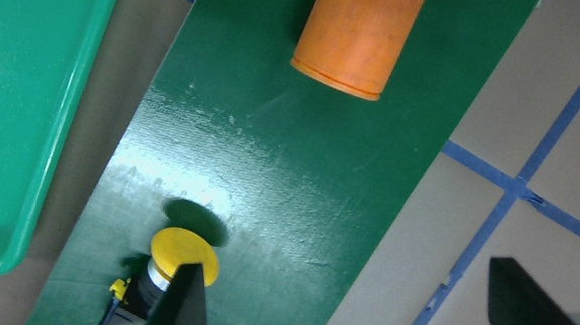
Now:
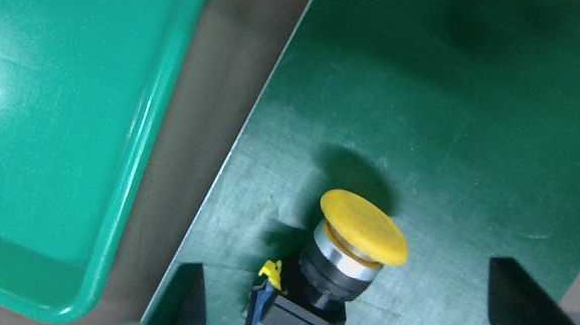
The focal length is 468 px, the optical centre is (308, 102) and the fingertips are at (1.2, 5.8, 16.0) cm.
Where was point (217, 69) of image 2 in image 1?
[127, 66]
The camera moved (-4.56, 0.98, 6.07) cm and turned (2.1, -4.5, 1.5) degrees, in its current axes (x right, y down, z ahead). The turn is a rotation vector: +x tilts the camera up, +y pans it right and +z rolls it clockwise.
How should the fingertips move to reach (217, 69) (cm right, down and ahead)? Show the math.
Match in image 1: (127, 66)
Lens distortion: small
With the camera's turn undone = (127, 66) rotated by (-2.1, 4.5, -1.5) degrees = (168, 88)
Parallax in x = 168 - 217 = -49 px
Pixels from centre = 168 - 308 = -140 px
Depth = (focal length * move right - pixels from centre * move ahead) / parallax = (468 * (-4.56) - (-140) * 6.07) / (-49) = (-2134.08 - (-849.8)) / (-49) = -1284.28 / (-49) = 26.2 cm
Right of the camera = (x - centre x) * depth / focal length = (217 - 308) * 26.2 / 468 = -5.1 cm
Down from the camera = (y - centre y) * depth / focal length = (69 - 102) * 26.2 / 468 = -1.8 cm
From the fingertips = (right, down, depth) - fingertips = (-5.1, -1.8, 26.2) - (1.2, 5.8, 16.0) = (-6.3, -7.6, 10.2) cm
If I closed now, would that point be between the fingertips? no
